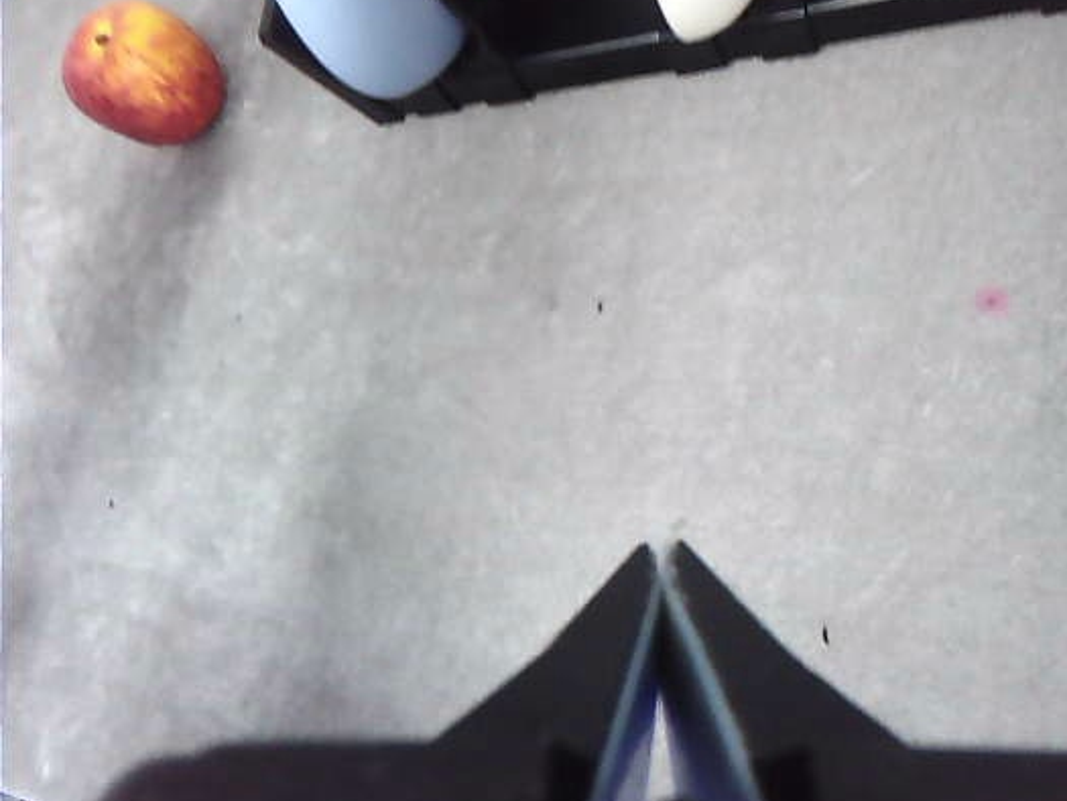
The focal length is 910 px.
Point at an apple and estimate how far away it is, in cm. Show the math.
Location: (143, 74)
Edge pixels: (117, 133), (176, 15)
Size in the image = √((176 − 117)² + (133 − 15)²) = 132 px
True size ≈ 7.1 cm
Distance = focal length × true size / size in the image = 910 × 7.1 / 132 = 48.9 cm
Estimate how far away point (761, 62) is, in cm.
39.5
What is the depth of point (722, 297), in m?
0.378
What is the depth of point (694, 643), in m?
0.099
